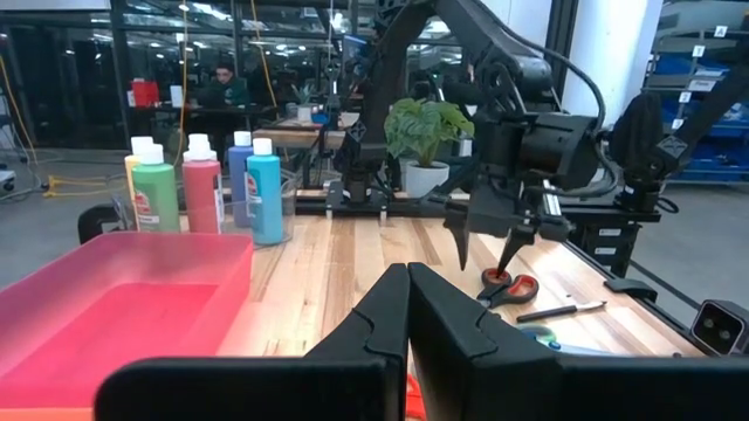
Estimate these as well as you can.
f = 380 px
With the gripper at the image centre, which of its sides is less likely to bump the pink tray @ column 138, row 297, left or right?
Right
If y grows downward from the top of the photo, does the green bottle @ column 155, row 185 have a smaller y than the scissors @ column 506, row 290?
Yes
The arm sets a ruler down so it separates the white cap @ column 242, row 136 from the scissors. Which side of the ruler is the scissors on in the image, left or right?
Right
Suppose the scissors and a cup placed at the exact middle of the image trade positions. Which way does the cup travel, right or left?
Right
If air were blown at the green bottle @ column 155, row 185 from the photo's middle outward, which way would the green bottle @ column 155, row 185 be pushed, left or right?
Left
With columns numbered from the left edge, is the column shift that would bring the green bottle @ column 155, row 185 to the centre negative or positive?
Positive
